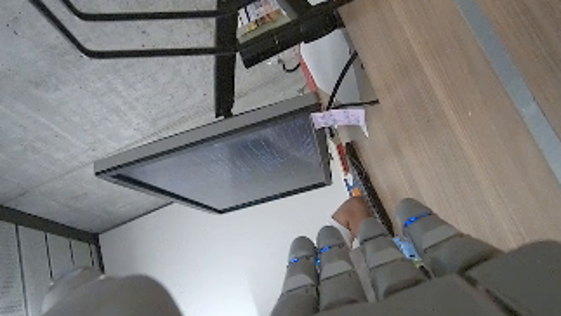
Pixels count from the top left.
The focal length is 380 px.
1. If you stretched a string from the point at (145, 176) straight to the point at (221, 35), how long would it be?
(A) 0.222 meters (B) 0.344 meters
(B)
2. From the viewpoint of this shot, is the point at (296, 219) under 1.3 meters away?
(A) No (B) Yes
(A)
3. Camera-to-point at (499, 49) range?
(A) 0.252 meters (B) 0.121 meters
(A)
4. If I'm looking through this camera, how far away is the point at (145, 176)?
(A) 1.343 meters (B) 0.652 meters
(B)
